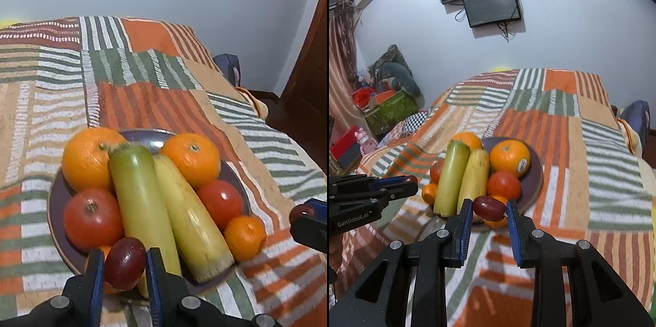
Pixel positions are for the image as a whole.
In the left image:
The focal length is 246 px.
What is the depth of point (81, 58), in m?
0.391
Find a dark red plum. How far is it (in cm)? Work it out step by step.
Pixel: (125, 263)
Edges: (113, 287), (137, 239)
Size in pixels = √((137 − 113)² + (287 − 239)²) = 54 px
Actual size ≈ 2.6 cm
Depth = focal length × actual size / size in pixels = 246 × 2.6 / 54 = 11.8 cm
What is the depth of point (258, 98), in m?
1.810
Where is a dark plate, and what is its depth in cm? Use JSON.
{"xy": [146, 138], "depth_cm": 27.1}
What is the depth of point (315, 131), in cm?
150.4
